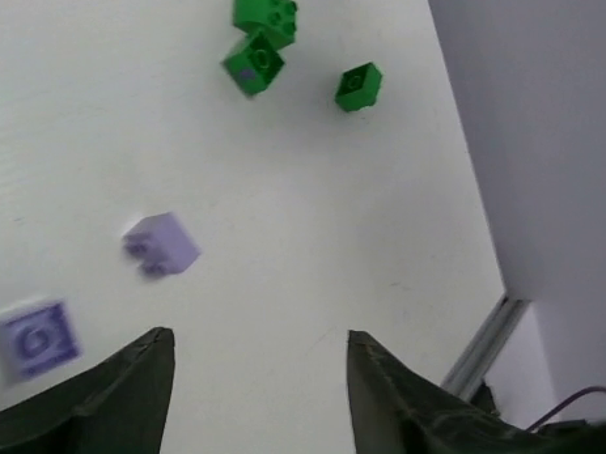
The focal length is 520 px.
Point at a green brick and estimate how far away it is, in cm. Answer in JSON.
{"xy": [253, 63], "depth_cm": 36.0}
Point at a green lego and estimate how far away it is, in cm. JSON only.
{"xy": [262, 7], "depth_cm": 37.0}
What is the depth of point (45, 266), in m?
0.277
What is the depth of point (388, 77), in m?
0.514
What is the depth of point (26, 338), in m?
0.251
